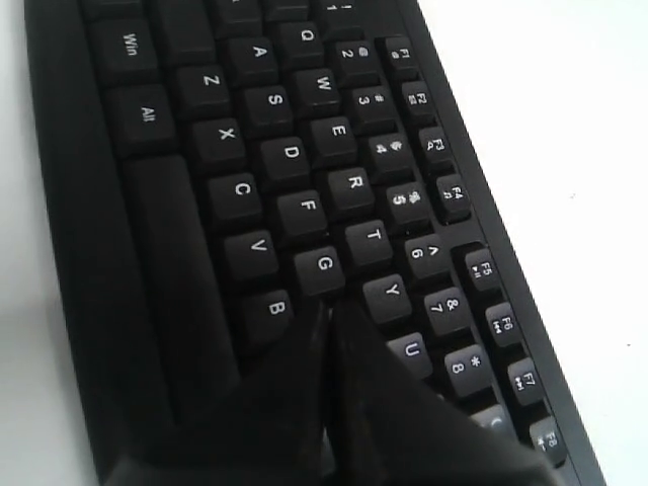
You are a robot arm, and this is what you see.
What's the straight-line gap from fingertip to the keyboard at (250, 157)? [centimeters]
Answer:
7 cm
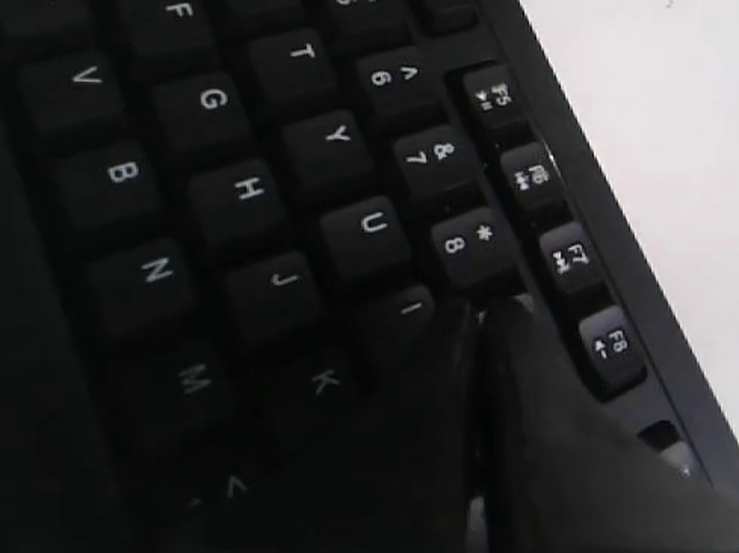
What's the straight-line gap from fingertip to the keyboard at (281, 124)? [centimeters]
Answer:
6 cm
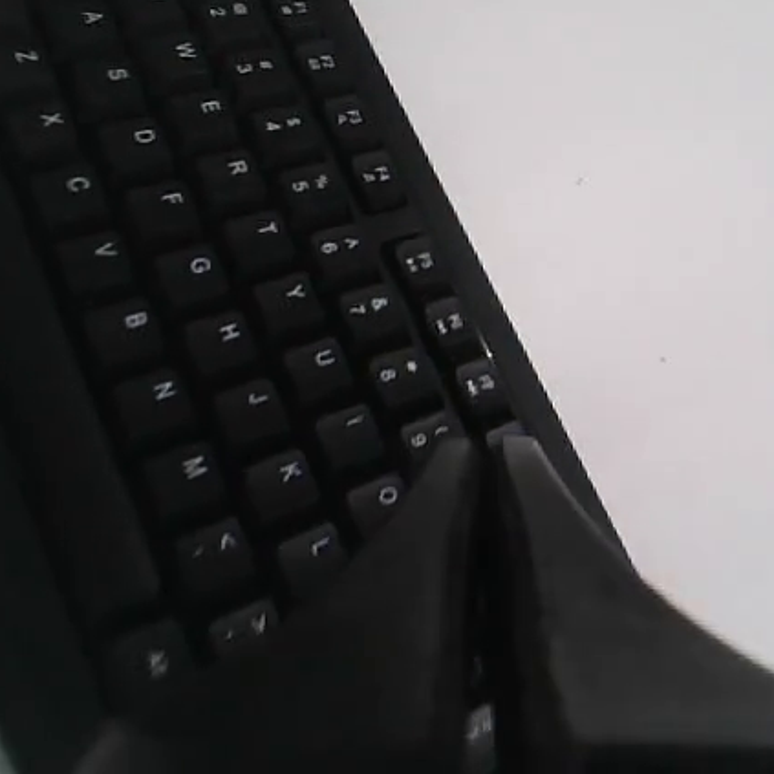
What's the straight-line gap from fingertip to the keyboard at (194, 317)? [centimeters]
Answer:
12 cm
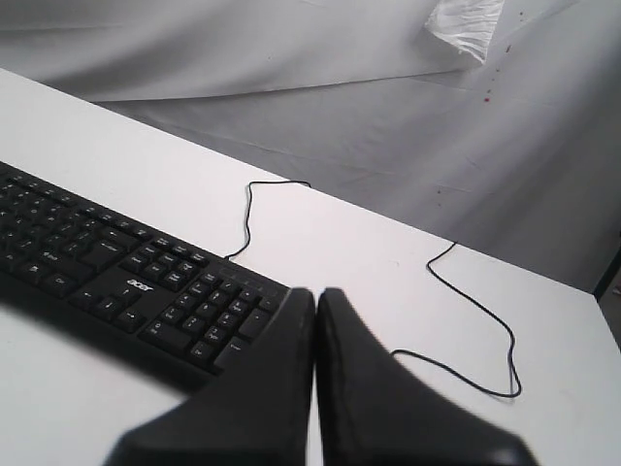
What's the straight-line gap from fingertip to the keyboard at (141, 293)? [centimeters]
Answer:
30 cm
